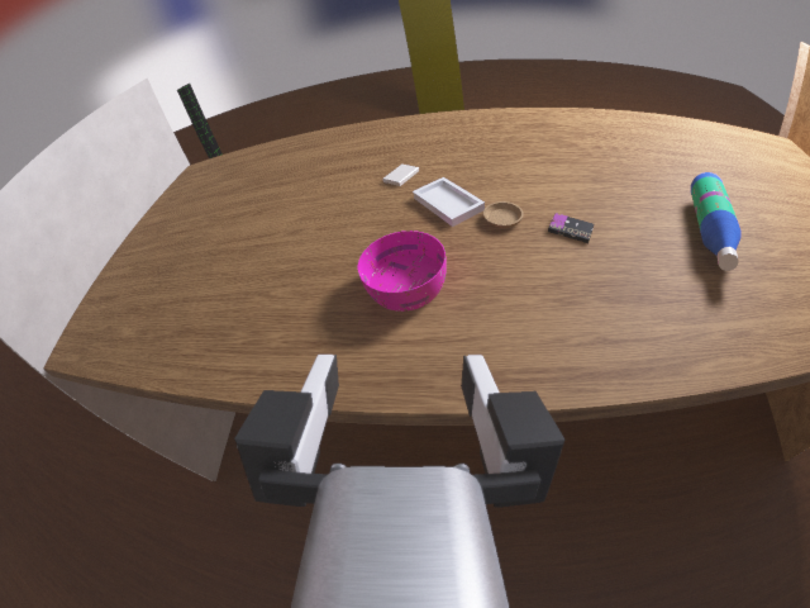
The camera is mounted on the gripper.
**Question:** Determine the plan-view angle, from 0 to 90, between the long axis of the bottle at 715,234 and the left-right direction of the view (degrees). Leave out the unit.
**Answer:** 64

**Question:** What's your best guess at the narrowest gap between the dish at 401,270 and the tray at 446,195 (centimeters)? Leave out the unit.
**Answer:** 7

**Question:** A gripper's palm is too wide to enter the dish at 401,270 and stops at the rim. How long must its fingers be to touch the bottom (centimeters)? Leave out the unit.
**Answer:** 3

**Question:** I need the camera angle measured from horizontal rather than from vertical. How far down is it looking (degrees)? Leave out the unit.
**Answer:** 49

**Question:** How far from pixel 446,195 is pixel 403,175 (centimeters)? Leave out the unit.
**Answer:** 11

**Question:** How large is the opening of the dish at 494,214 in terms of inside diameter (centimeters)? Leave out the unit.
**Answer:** 5

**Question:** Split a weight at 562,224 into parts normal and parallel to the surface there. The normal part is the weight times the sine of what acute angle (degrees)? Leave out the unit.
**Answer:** 89

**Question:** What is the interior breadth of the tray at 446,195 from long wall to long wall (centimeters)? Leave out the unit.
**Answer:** 5

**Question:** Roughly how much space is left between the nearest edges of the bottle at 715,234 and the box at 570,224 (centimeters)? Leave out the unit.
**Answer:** 17

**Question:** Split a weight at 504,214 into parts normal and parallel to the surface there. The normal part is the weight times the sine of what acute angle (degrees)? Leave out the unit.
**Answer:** 88

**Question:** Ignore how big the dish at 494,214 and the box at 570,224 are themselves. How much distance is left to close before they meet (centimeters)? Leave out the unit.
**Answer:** 4

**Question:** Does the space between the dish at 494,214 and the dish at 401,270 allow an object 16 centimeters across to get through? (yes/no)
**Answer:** no

